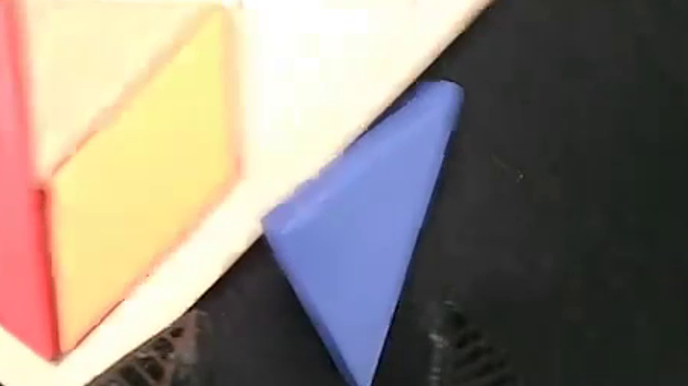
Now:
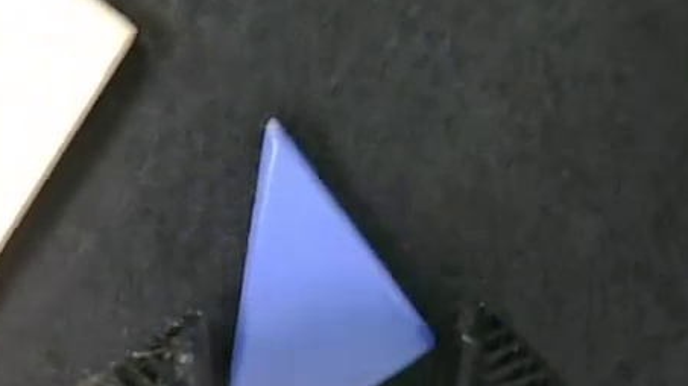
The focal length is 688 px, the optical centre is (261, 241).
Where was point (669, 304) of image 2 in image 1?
out of view
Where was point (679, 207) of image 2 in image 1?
out of view
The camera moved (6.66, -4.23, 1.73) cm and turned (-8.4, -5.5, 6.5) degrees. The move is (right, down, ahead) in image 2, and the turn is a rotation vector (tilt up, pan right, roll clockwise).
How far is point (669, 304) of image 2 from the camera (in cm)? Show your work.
Same point in image 1: out of view, so can't triangulate
Depth by eye ≈ 12.9 cm
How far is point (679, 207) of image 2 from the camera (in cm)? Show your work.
Same point in image 1: out of view, so can't triangulate
Depth by eye ≈ 12.3 cm
